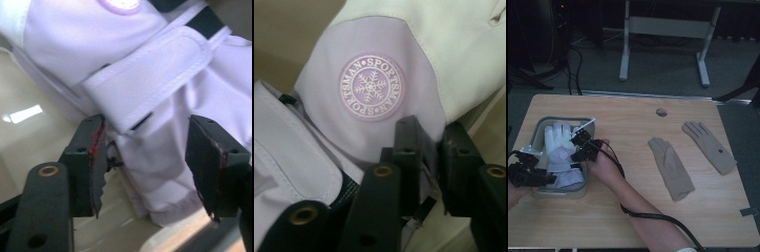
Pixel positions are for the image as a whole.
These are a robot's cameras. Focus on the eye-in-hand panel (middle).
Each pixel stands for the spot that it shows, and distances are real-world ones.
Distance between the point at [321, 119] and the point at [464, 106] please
0.055 metres
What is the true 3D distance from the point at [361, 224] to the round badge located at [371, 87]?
0.048 metres
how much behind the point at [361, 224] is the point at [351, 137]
0.036 metres
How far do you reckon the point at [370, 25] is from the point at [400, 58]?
0.017 metres
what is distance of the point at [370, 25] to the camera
0.086 metres
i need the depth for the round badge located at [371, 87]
0.084 metres
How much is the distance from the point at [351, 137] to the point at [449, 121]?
0.038 metres
